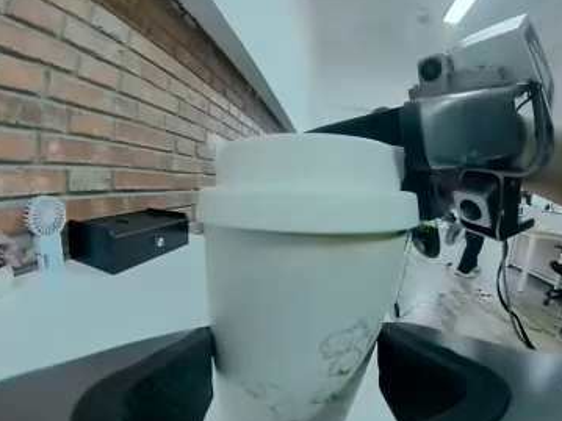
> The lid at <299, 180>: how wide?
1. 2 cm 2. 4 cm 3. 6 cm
1. 2 cm
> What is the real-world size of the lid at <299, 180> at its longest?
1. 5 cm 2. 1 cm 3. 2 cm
1. 5 cm
